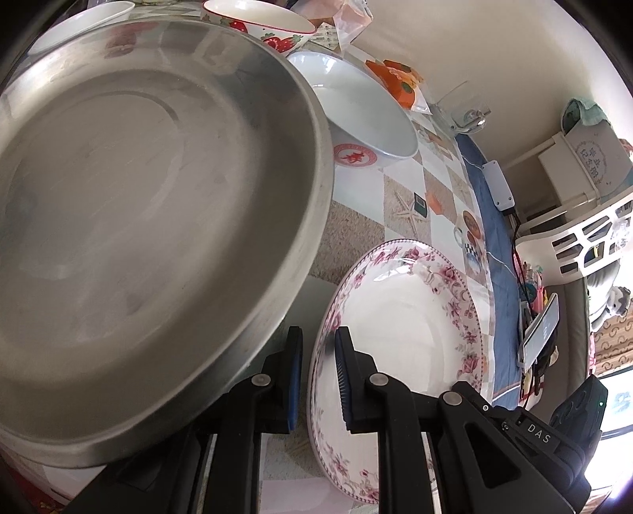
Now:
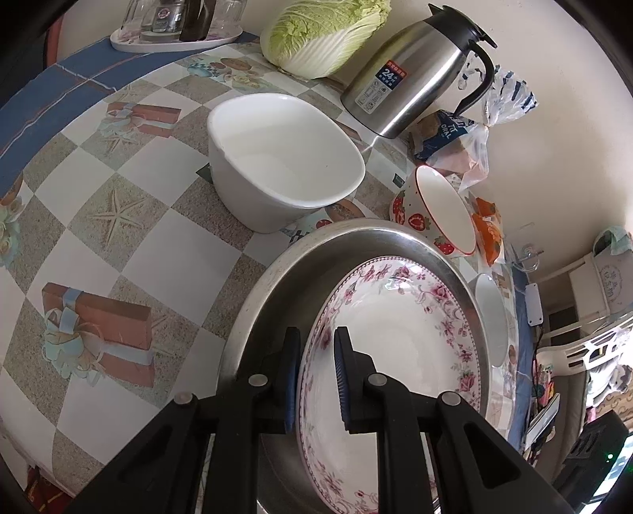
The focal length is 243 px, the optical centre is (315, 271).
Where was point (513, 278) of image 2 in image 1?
[459, 148]
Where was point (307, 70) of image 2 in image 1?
out of view
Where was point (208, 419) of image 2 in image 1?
on the gripper
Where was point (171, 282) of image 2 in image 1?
out of view
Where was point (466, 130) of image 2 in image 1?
out of view
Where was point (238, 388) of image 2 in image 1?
on the gripper
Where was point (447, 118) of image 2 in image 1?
out of view
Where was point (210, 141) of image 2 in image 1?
out of view
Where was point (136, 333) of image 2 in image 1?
out of view
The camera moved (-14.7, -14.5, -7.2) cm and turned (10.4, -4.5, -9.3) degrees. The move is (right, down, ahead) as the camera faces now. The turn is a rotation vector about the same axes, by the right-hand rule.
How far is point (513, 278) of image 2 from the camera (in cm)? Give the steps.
In image 1: (459, 148)
Lens distortion: too large to triangulate
Depth by eye ~ 46.9 cm
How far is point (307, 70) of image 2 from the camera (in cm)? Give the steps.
In image 1: out of view, so can't triangulate
Depth by eye ~ 27.5 cm
